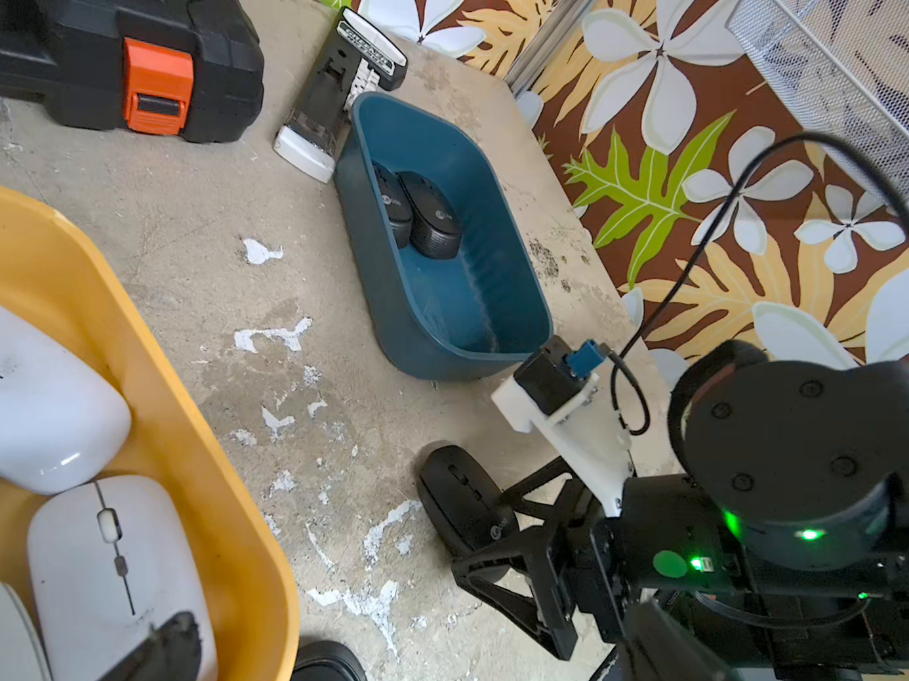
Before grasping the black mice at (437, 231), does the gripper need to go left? no
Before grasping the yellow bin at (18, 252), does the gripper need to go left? yes
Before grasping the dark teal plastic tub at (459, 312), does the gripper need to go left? no
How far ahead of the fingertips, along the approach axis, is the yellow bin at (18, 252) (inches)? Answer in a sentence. Depth-wise, along the approach, the yellow bin at (18, 252) lies in front of the fingers by 6 in.
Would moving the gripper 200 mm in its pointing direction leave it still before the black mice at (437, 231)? yes
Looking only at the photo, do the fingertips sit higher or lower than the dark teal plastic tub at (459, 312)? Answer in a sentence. The fingertips are lower in the photo.
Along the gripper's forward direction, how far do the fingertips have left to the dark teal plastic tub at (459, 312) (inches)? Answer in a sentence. Depth-wise, along the approach, the dark teal plastic tub at (459, 312) lies in front of the fingers by 14 in.
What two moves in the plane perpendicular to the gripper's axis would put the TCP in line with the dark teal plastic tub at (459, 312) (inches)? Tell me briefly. It's 1 in to the right and 2 in down.
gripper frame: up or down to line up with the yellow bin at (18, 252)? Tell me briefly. It's up.
